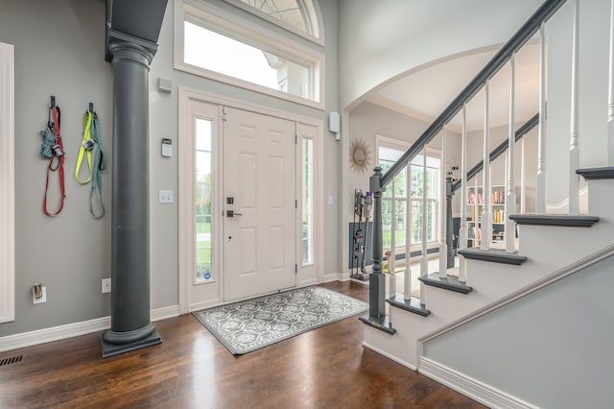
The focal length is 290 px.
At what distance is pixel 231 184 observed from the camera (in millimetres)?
3180

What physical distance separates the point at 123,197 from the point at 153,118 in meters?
0.89

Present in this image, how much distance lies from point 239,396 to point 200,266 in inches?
63.5

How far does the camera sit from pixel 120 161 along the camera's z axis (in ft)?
7.30

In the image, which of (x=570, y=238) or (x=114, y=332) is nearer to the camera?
(x=570, y=238)

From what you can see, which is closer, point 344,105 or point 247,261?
point 247,261

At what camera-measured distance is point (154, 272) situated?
8.93ft

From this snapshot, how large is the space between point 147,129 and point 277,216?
1.68 meters

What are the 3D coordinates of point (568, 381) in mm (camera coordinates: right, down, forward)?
(1181, 800, 1323)

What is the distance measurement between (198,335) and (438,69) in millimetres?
4645

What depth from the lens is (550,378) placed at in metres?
1.37

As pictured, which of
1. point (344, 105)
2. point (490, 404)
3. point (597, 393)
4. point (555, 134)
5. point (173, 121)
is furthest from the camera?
point (344, 105)

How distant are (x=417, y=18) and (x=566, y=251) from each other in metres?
2.80

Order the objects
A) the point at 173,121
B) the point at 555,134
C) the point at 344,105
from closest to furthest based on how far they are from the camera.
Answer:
the point at 555,134 < the point at 173,121 < the point at 344,105

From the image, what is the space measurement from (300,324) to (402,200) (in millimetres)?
3445

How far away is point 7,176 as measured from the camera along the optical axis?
2129 mm

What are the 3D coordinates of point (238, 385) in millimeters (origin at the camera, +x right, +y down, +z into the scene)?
(-408, 1075, 1741)

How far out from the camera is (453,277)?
1788mm

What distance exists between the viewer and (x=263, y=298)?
332cm

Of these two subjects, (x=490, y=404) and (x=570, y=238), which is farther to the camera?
(x=490, y=404)

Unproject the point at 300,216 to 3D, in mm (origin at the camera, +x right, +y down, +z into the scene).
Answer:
(-80, 153, 3738)

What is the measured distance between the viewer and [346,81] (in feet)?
13.1

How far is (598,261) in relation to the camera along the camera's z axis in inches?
48.3
